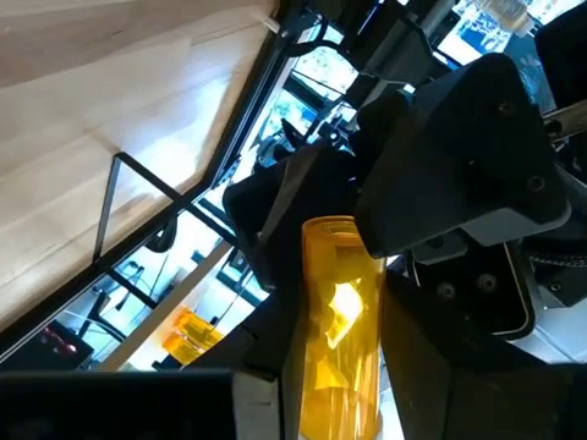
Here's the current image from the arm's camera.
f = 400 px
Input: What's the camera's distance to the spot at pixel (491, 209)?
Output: Depth: 11.3 centimetres.
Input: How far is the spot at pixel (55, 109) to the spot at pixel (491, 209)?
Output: Around 29.0 centimetres.
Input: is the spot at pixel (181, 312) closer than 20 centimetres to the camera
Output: no
